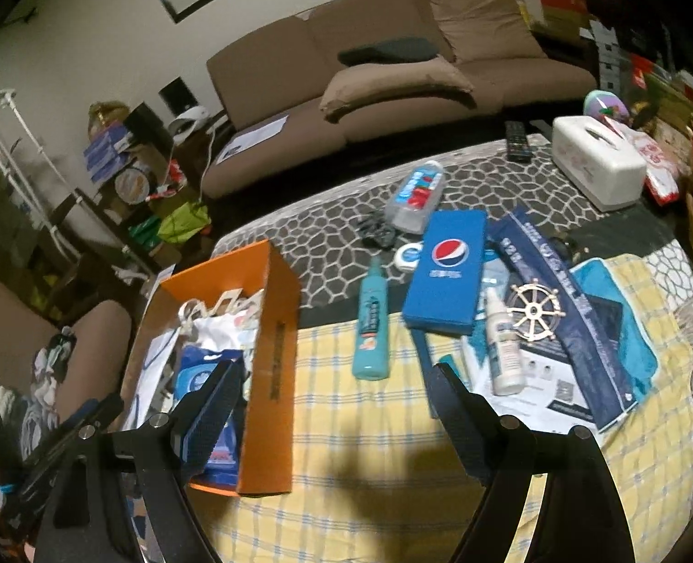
When the spot at (x=153, y=400) and the spot at (x=264, y=477) are compared by distance to the camera, the closer is the spot at (x=264, y=477).
In this image, the depth of the spot at (x=460, y=250) is roughly 31.0 cm.
A straight line from the spot at (x=264, y=477) to the spot at (x=196, y=508) would be 16.6 cm long.
The estimated distance from the spot at (x=367, y=448) to the spot at (x=460, y=250) is 24.0 cm.
